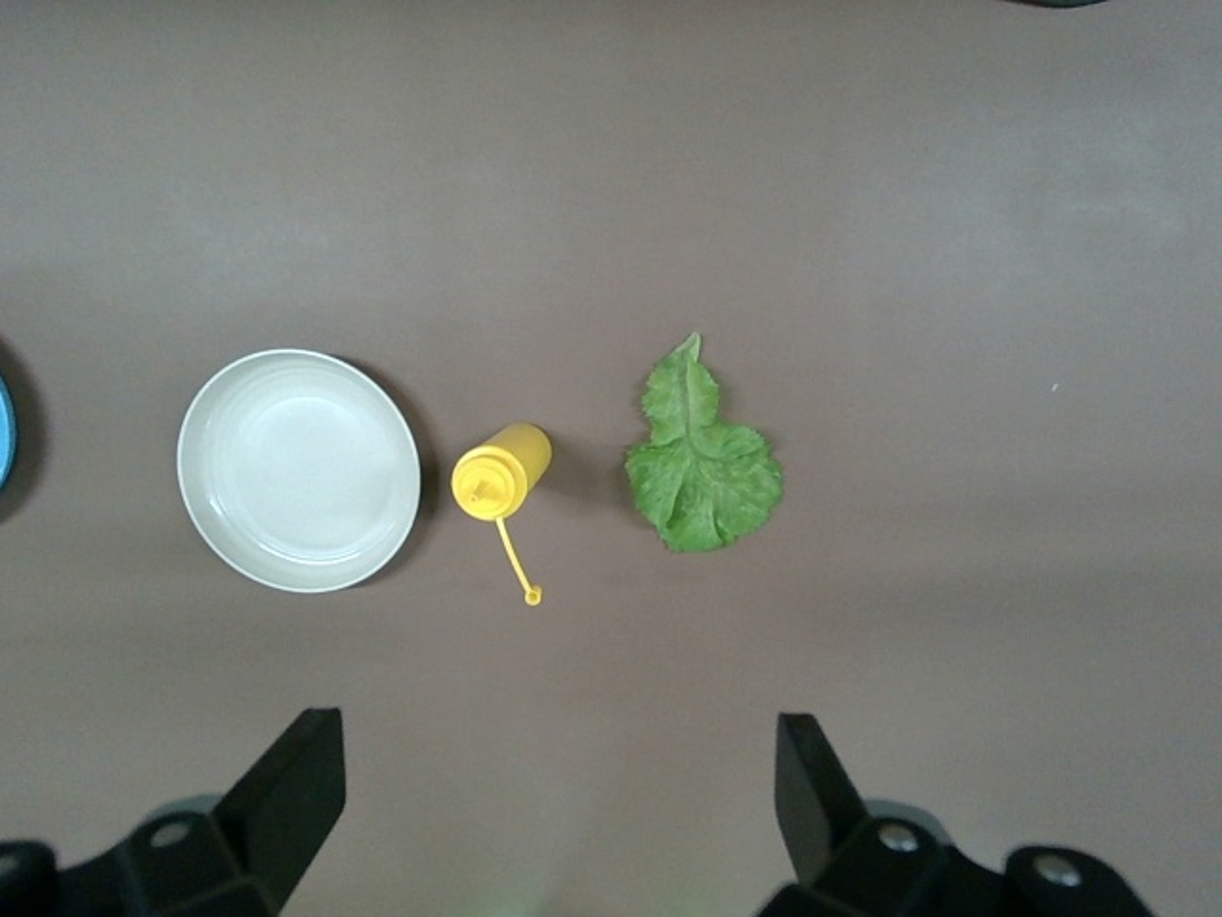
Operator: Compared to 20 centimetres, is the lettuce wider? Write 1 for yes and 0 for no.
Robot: 0
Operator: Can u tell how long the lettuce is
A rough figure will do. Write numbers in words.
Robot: Fourteen centimetres
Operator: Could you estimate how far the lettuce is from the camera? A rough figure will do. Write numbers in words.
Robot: Fifty-eight centimetres
